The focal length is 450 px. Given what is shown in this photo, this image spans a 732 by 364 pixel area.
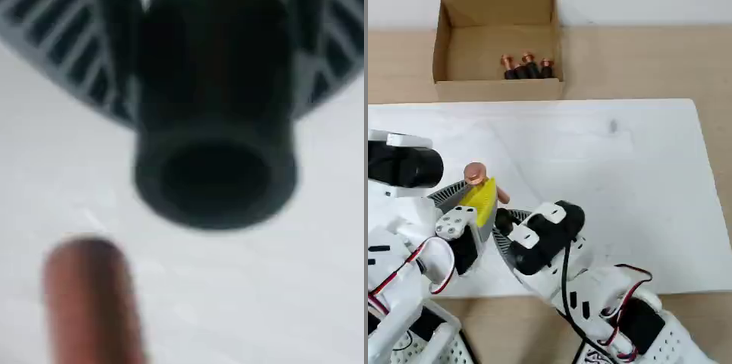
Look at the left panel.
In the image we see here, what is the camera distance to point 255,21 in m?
0.084

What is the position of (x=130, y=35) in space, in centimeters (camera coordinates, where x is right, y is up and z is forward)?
(-1.0, 2.7, 8.5)

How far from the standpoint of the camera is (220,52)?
0.080 m

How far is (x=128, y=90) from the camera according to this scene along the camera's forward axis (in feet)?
0.299

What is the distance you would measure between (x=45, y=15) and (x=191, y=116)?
0.028 m

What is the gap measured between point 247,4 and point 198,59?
0.015 metres

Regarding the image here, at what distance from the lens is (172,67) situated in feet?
0.271

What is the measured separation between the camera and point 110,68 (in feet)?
0.269

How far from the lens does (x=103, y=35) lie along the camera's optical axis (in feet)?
0.249

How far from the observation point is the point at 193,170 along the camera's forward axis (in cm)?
9.3

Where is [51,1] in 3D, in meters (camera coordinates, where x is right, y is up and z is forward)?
(-0.020, 0.027, 0.068)

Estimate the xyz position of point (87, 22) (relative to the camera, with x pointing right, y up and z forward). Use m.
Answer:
(-0.015, 0.026, 0.073)

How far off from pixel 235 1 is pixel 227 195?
37 millimetres

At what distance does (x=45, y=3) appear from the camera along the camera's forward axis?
2.67 inches

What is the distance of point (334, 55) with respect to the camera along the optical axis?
0.251ft

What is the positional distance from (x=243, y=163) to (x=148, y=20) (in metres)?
0.034
